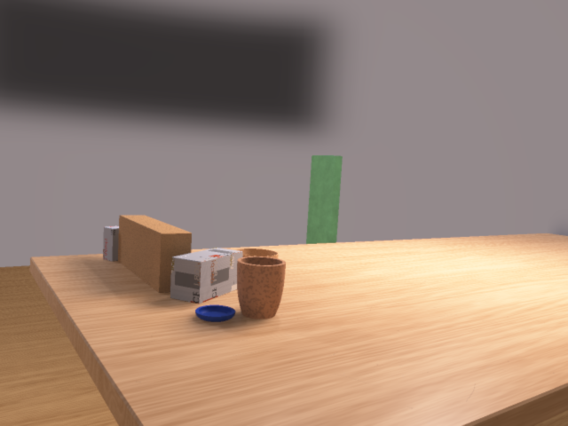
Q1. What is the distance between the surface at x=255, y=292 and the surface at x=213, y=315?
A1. Roughly 6.4 centimetres

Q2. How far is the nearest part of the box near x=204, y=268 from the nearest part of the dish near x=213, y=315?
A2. Roughly 3.7 centimetres

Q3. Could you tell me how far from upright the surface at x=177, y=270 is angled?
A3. Roughly 0 degrees

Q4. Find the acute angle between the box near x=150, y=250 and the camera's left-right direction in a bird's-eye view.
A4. Roughly 57 degrees

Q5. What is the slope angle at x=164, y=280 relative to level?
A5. Roughly 90 degrees

